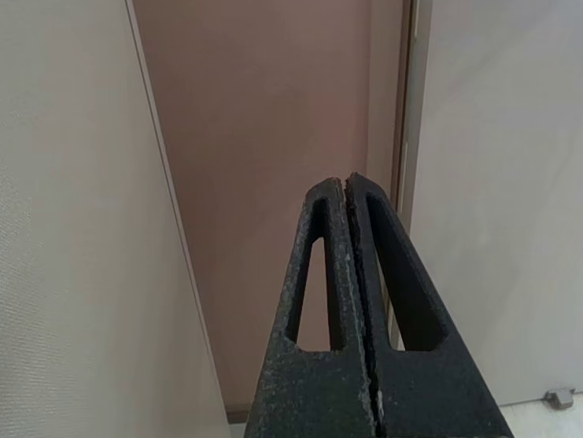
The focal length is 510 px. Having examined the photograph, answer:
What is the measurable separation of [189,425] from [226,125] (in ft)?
1.16

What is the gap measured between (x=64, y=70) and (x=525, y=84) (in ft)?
1.60

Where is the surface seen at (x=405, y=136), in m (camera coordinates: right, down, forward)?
(0.138, -0.099, 0.618)

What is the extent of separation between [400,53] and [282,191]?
0.24 metres

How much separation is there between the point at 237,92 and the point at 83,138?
0.33m

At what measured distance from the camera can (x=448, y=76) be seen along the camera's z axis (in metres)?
0.56

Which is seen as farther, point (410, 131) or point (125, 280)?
point (410, 131)

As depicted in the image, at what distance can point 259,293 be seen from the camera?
0.81 metres

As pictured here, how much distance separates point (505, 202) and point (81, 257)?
554 mm

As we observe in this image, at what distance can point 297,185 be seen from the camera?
2.291 feet

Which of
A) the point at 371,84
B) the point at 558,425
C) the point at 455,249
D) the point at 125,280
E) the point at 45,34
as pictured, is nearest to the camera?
the point at 45,34

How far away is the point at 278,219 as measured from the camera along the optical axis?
0.73 metres

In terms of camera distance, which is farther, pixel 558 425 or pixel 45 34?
pixel 558 425

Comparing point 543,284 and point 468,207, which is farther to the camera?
point 543,284

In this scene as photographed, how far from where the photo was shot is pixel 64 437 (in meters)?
0.26

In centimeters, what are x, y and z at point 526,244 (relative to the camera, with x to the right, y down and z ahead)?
(33.4, 3.6, 72.0)

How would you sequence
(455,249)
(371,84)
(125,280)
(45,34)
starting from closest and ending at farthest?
(45,34) < (125,280) < (371,84) < (455,249)

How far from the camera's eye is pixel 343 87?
62.3cm

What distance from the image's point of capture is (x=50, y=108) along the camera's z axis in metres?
0.27

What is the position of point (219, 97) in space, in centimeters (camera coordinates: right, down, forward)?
(-8.7, -14.8, 62.2)

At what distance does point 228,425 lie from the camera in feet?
2.92

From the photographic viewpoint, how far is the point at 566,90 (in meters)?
0.58

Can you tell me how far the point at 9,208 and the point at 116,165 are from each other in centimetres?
16.2
